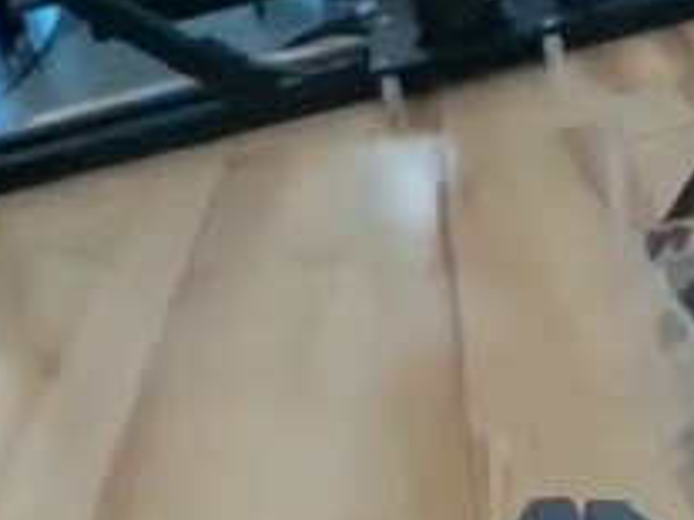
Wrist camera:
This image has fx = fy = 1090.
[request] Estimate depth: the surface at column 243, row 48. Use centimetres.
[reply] Looks like 79.8 cm.
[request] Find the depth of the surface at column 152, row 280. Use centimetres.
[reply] About 56.6 cm.
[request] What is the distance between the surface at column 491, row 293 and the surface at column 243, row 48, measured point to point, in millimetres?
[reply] Approximately 401 mm.
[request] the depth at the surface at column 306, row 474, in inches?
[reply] The depth is 14.9 in.
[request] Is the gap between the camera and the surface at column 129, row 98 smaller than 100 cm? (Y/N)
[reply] Y.
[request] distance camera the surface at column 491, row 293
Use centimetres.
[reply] Its depth is about 45.4 cm.
